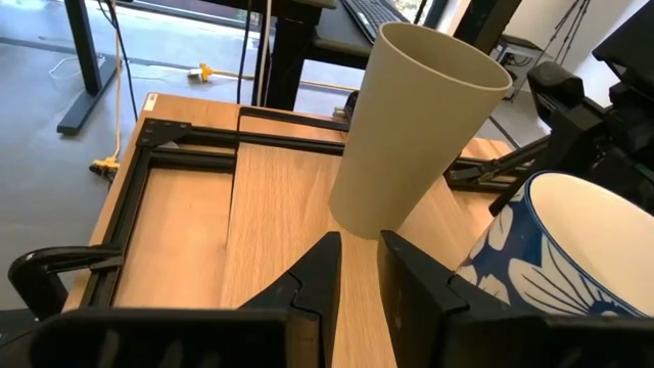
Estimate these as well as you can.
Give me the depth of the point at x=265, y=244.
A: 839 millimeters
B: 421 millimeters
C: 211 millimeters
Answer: C
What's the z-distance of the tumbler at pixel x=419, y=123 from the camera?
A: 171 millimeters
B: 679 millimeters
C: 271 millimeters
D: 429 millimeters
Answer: A
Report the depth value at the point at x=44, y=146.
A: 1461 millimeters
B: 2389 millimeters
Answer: A
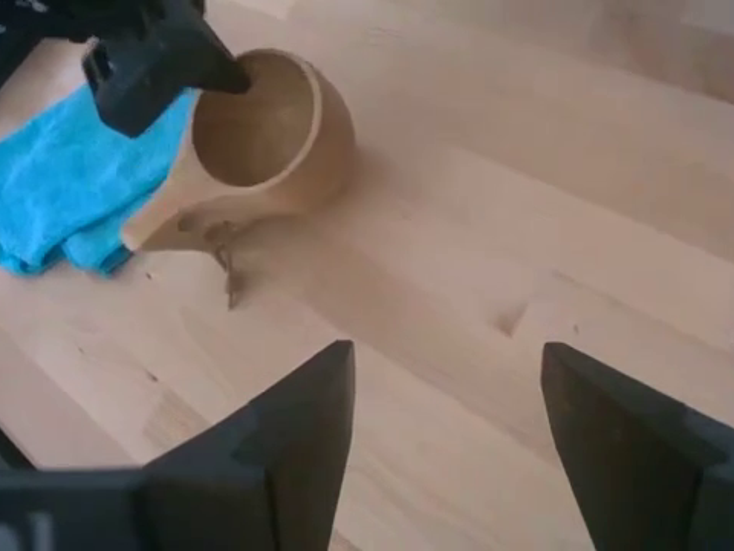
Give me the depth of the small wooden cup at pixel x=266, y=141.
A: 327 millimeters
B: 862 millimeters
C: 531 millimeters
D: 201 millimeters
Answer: A
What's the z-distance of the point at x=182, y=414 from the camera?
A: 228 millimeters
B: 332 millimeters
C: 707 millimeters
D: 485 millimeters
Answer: B
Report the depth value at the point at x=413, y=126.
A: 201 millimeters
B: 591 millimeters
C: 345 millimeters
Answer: C
